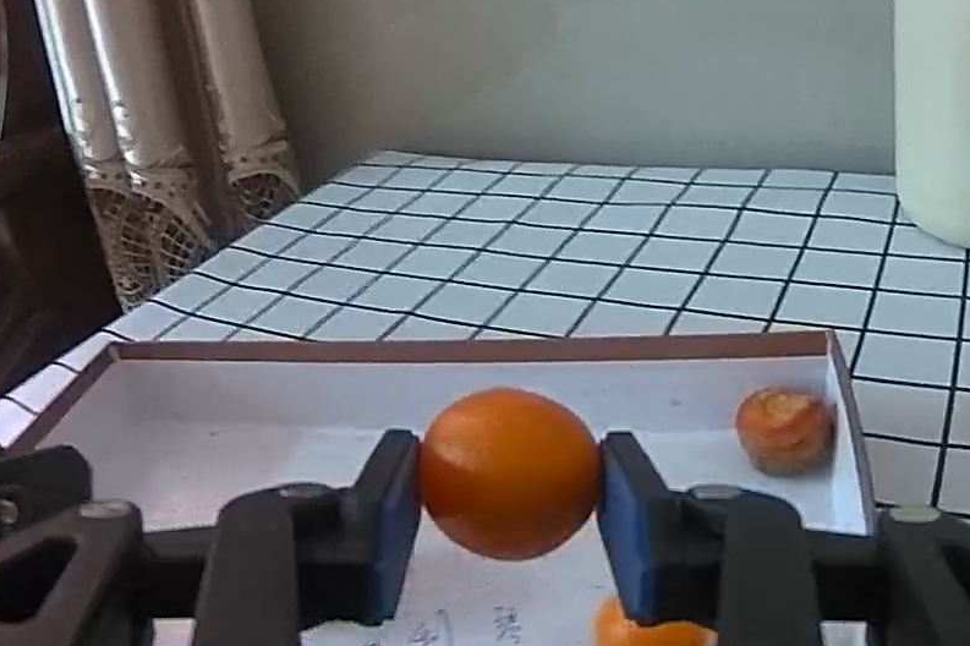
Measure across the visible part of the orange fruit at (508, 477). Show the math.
Actual size: about 2.7 cm
Opposite edges: (508, 388), (508, 559)
Apparent size = 559 - 388 = 171 px
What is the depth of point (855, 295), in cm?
43.9
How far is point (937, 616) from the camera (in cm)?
6.7
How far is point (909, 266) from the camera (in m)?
0.456
